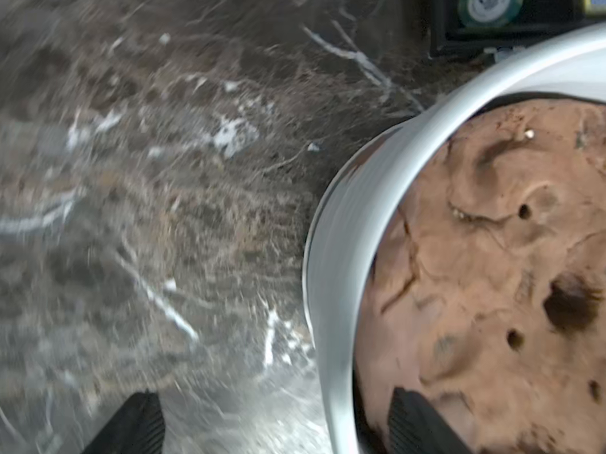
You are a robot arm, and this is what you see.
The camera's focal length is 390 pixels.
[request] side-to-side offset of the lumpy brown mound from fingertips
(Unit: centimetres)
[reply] right: 11.9
